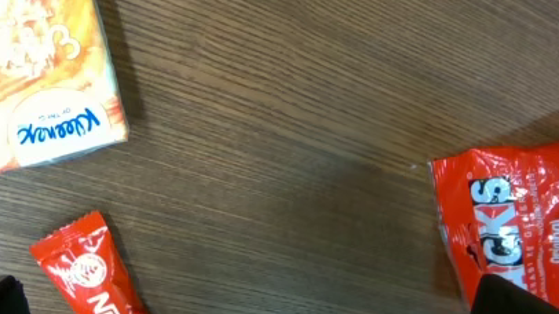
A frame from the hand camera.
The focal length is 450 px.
If this photo were printed on thin paper and viewed from the back against a light, which side would the orange Kleenex pack be on, left or right? Return JSON.
Answer: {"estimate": "right"}
Of the two sideways gaps around the orange Kleenex pack, is the gap to the left border the larger one? Return JSON.
Answer: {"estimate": "no"}
